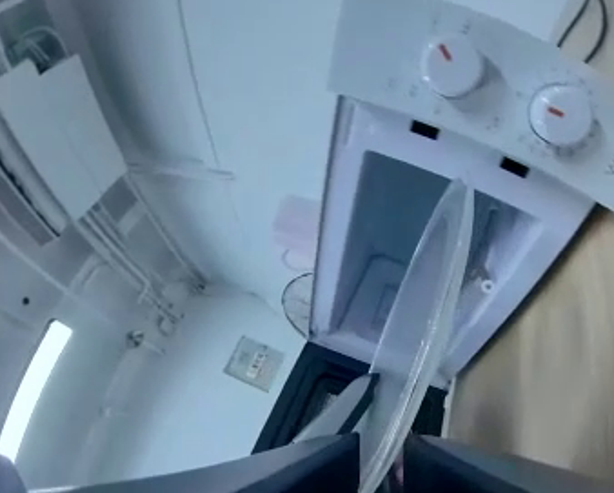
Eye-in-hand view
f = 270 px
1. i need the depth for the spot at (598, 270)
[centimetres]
14 cm.
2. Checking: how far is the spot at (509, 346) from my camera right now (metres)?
0.24 m.
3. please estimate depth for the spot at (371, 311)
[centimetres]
48 cm.
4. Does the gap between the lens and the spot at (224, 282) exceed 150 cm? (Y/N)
Y.
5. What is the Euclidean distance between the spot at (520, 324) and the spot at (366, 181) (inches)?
9 in.
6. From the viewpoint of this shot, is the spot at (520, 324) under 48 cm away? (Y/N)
Y.
